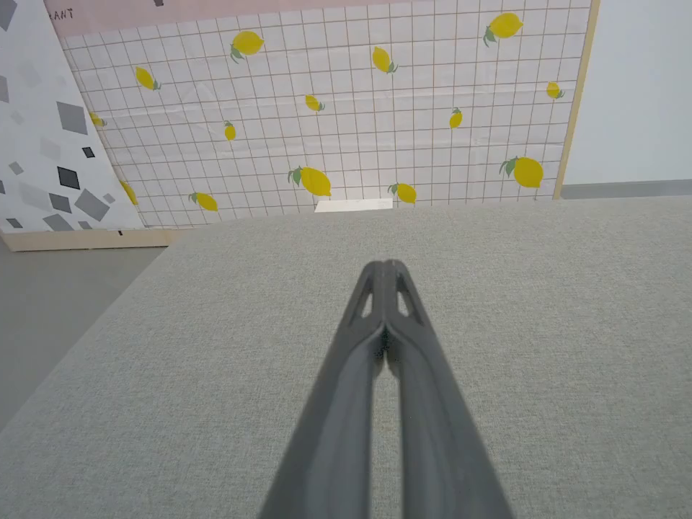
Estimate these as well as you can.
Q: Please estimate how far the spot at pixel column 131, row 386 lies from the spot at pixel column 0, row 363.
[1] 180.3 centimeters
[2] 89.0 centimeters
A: [2]
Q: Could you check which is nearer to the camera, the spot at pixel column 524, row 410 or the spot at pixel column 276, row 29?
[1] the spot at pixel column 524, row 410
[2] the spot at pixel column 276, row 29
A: [1]
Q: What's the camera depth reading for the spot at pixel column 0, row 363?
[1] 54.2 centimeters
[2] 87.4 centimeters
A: [2]
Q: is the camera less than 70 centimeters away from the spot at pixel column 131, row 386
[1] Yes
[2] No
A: [1]
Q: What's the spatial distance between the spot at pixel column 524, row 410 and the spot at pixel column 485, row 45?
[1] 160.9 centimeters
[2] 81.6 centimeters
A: [2]
